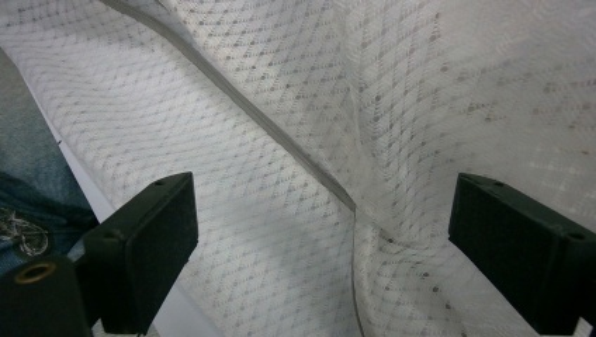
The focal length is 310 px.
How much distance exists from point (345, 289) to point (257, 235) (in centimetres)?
5.0

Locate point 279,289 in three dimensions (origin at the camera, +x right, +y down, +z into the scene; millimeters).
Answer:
(-9, 59, 148)

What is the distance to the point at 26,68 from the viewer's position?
6.99 inches

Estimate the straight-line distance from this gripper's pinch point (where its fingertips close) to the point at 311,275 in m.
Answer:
0.060

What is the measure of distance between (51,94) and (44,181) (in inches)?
3.50

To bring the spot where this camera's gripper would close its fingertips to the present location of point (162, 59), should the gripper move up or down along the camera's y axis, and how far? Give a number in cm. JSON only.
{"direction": "up", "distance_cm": 6.9}

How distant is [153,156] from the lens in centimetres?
16.3

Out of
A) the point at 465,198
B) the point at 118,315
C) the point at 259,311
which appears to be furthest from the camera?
the point at 259,311

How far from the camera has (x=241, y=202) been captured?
15.8 cm

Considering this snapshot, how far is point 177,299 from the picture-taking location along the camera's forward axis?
0.493 feet

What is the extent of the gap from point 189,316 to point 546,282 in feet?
0.475

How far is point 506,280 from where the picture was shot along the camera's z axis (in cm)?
7.1

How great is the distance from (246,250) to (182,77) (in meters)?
0.102

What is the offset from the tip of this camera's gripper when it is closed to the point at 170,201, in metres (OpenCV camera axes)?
(-0.043, 0.002, -0.031)

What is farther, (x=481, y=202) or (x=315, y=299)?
(x=315, y=299)

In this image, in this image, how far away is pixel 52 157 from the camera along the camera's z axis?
0.223 meters

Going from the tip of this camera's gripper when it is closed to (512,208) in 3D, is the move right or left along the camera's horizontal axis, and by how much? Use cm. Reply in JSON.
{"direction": "right", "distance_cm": 4.0}

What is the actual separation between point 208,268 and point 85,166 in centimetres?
8.9

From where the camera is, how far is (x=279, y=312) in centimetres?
14.6

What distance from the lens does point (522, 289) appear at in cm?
6.7

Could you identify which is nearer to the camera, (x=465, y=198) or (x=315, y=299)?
(x=465, y=198)

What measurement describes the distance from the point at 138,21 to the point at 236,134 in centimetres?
9.1

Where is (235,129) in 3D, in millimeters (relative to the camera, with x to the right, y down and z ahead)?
(-34, -21, 166)

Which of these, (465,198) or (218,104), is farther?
(218,104)

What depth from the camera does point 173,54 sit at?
17.4cm

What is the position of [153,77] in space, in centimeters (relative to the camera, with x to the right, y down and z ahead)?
(-8.1, -5.1, 17.1)

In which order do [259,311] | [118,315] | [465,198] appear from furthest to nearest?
1. [259,311]
2. [465,198]
3. [118,315]
